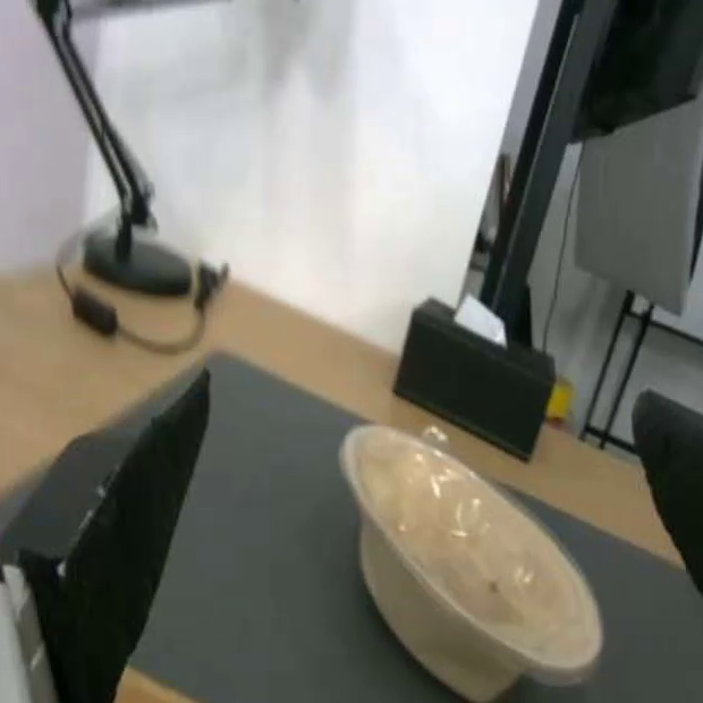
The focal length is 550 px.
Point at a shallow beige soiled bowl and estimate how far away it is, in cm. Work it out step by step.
Location: (468, 578)
Endpoints: (383, 619), (524, 511)
Apparent size = √((524 - 383)² + (619 - 511)²) = 178 px
Actual size ≈ 13.4 cm
Depth = focal length × actual size / apparent size = 550 × 13.4 / 178 = 41.4 cm
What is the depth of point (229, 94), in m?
0.879
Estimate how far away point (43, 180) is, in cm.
91.2
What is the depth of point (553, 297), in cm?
286.3
